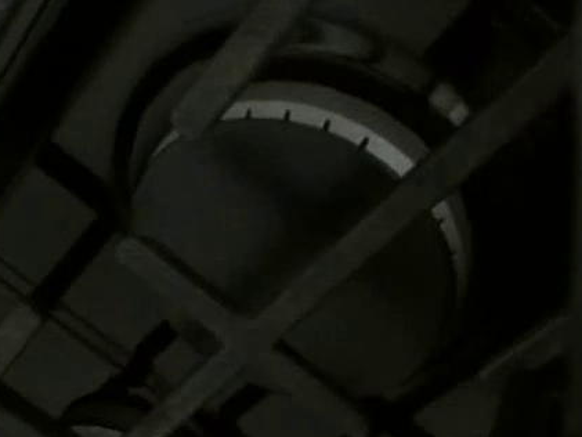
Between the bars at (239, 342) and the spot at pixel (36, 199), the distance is 119 millimetres.
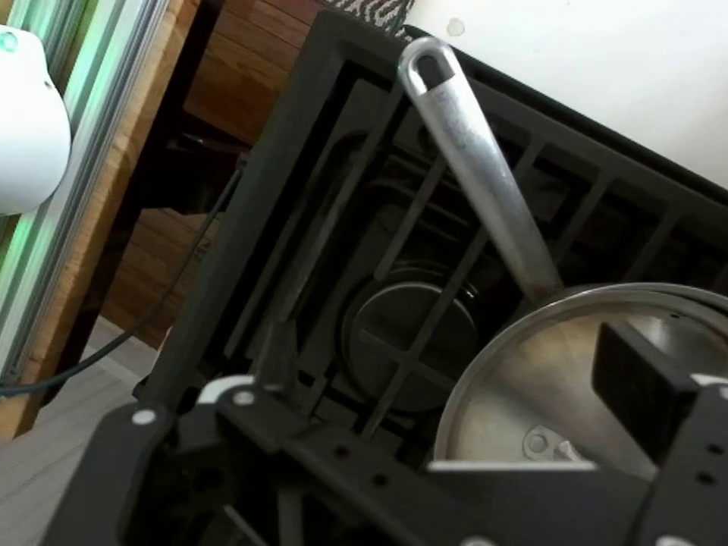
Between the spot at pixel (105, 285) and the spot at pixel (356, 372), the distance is 340 millimetres.
